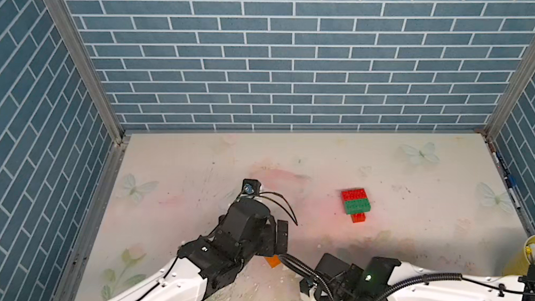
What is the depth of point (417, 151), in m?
1.201
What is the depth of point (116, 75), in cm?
110.4
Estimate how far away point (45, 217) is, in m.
0.906
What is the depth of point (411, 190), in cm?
109.8
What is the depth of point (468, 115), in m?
1.234
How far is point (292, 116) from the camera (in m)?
1.228
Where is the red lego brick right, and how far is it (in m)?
(355, 195), 1.039 m
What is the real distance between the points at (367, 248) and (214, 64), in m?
0.638
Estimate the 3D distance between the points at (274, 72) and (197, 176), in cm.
36.8
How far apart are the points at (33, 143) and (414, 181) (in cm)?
96.5
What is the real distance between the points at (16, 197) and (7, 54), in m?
0.290
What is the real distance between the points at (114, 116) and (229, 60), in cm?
42.3
